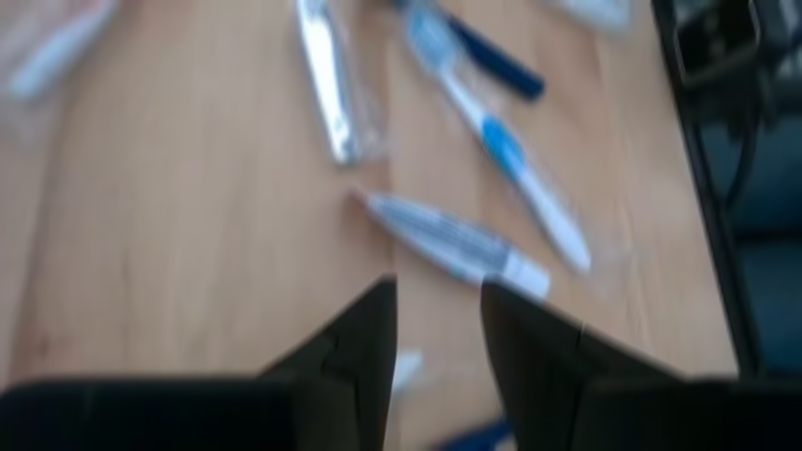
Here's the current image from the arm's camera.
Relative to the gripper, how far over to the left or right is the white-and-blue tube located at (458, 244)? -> My estimate is 1.3 cm right.
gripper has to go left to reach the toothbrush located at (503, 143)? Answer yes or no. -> No
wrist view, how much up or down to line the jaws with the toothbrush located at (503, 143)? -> Roughly 2.6 cm up.
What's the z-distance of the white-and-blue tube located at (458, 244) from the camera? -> 17.3 cm.
